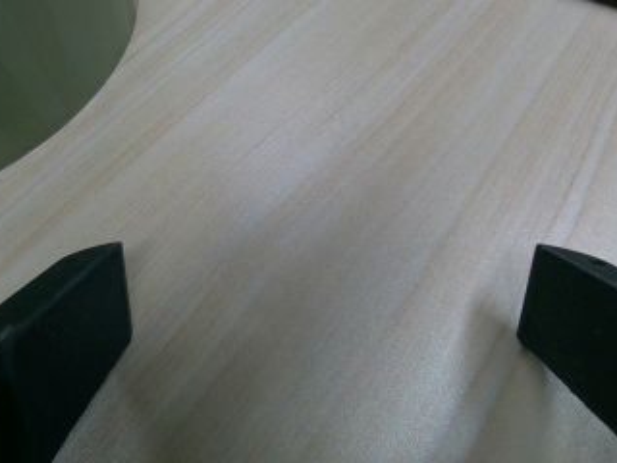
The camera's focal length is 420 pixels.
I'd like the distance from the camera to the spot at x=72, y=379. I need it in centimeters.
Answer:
Estimated at 6.6 cm.
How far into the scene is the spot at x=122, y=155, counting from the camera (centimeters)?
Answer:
11.9 cm.
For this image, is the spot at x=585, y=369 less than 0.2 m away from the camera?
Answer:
yes
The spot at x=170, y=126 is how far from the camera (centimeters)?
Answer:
About 12.5 cm from the camera.
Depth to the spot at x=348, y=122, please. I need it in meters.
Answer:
Roughly 0.128 m.
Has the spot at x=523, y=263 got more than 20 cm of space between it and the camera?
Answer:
no
